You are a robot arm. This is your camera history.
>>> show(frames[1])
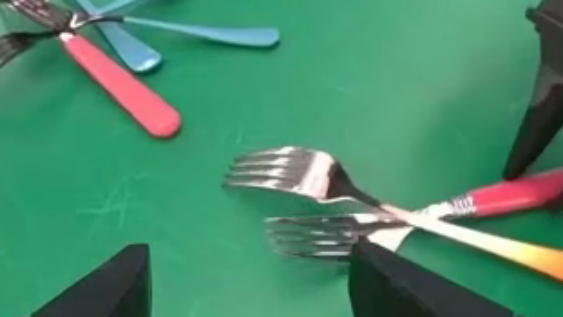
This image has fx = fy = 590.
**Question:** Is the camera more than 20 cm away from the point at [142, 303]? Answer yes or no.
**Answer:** No.

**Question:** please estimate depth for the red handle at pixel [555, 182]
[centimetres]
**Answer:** 29.4

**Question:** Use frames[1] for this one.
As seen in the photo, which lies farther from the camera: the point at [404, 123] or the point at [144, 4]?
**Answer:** point at [144, 4]

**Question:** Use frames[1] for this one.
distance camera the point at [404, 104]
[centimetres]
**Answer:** 33.7

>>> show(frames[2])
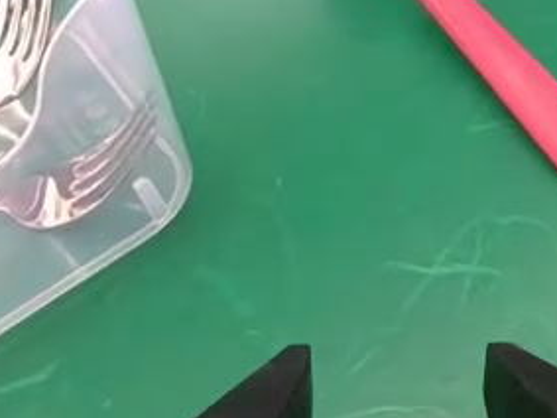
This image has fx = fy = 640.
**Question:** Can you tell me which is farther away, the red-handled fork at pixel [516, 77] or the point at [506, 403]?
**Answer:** red-handled fork at pixel [516, 77]

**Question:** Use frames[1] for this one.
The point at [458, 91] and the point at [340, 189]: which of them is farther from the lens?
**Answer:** point at [458, 91]

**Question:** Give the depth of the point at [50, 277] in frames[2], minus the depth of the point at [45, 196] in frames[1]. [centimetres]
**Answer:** -10.5

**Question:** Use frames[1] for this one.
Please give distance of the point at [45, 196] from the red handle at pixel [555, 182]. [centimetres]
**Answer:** 25.3

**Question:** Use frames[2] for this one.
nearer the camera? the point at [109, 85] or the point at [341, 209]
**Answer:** point at [109, 85]

